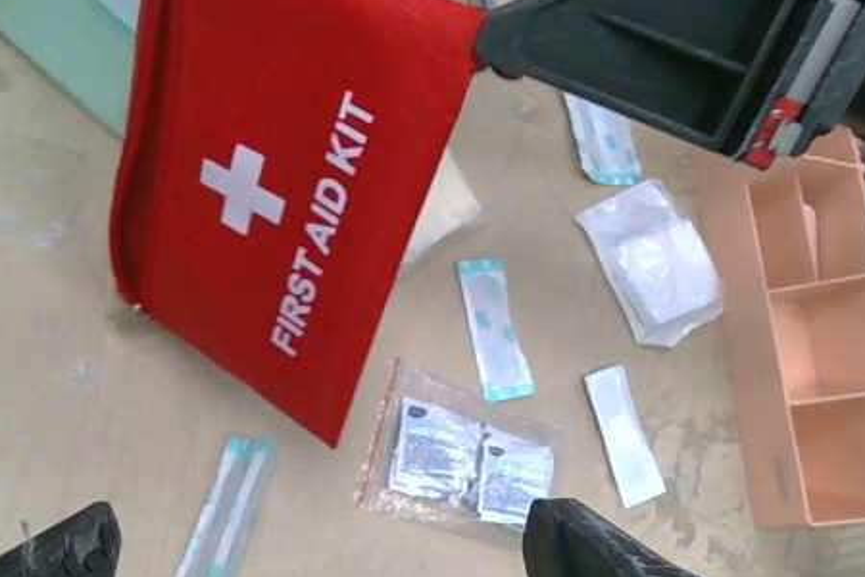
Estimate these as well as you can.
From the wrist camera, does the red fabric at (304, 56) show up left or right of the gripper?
Looks like left.
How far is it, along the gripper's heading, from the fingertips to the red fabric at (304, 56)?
Roughly 17.9 cm.
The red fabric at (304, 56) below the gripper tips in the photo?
No.
